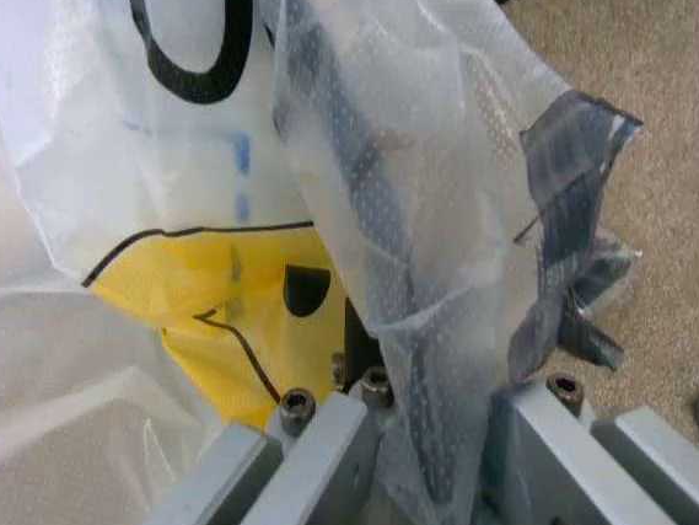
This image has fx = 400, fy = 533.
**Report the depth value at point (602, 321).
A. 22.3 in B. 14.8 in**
B

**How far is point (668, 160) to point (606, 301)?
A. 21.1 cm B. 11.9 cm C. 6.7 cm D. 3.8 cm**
B

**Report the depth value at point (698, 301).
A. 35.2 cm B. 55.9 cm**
A

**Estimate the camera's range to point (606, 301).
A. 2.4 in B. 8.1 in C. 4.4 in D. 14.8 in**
D

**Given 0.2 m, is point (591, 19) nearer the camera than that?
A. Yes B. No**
B

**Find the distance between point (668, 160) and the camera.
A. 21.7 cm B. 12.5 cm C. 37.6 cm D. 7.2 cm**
C

